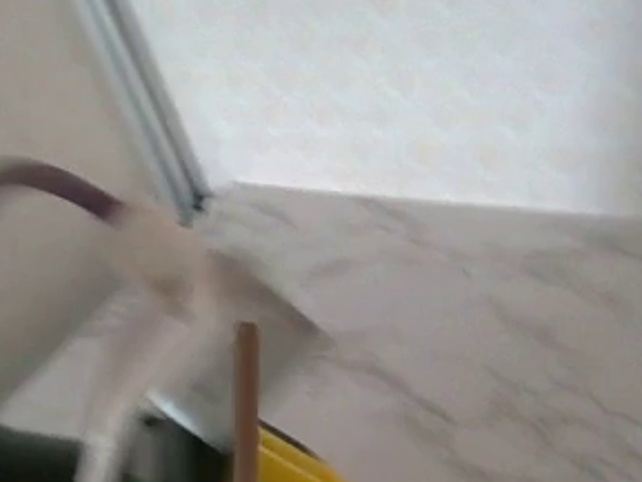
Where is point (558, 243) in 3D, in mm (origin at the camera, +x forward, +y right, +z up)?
(715, 185, -4)

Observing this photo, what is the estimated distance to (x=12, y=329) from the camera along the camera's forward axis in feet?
2.77

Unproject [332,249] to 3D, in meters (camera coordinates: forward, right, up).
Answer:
(0.806, 0.009, -0.009)

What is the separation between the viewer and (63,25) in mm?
869

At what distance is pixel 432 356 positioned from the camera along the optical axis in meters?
0.65

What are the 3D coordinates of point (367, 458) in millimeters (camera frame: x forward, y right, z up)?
(585, 31, -147)

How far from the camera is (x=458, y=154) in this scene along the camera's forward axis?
771 mm

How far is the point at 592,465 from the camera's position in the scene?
1.740 ft

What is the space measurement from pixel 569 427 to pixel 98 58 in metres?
0.60

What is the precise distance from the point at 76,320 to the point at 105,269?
6.6 cm

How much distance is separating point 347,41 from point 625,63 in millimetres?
227

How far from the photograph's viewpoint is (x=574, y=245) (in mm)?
707

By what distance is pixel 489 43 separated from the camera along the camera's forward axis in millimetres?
689

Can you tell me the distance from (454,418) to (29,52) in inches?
21.11

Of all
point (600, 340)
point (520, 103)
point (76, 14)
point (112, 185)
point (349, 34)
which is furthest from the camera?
point (112, 185)

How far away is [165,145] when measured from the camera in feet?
3.16

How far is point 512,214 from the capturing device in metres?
0.77

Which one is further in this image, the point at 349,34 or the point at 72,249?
the point at 72,249

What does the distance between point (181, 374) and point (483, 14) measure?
20.80 inches

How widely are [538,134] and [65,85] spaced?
46.0 centimetres

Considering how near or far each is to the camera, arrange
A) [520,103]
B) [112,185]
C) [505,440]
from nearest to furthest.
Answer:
[505,440] < [520,103] < [112,185]

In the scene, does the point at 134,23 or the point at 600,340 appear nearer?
the point at 600,340
